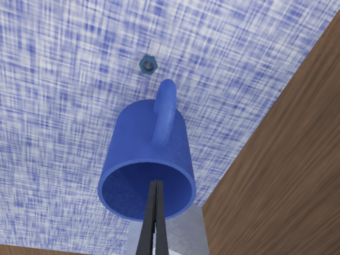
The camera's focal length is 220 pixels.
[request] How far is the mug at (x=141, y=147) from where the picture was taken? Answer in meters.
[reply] 0.14m
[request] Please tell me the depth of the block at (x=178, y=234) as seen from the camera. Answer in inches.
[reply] 9in
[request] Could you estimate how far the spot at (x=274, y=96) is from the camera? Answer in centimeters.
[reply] 20cm
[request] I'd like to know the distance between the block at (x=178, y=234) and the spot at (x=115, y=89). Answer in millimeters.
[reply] 162mm
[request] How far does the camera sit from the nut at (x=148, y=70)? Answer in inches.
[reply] 7in
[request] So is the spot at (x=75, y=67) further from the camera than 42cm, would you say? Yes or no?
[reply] no
